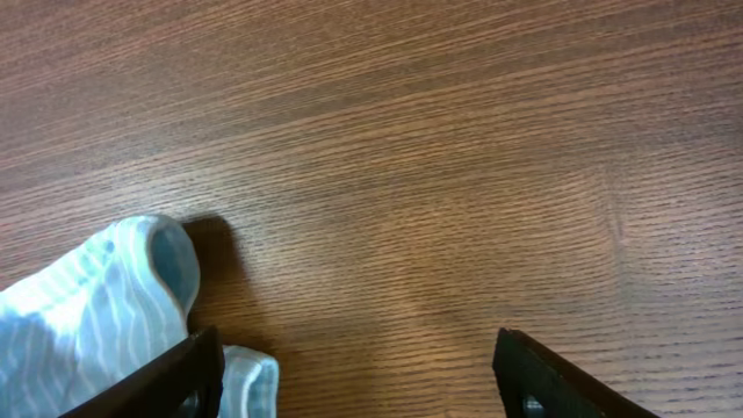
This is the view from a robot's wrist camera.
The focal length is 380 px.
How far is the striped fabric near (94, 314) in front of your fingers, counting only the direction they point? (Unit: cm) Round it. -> 7
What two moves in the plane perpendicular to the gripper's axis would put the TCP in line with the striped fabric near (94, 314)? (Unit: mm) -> left: 132, down: 50
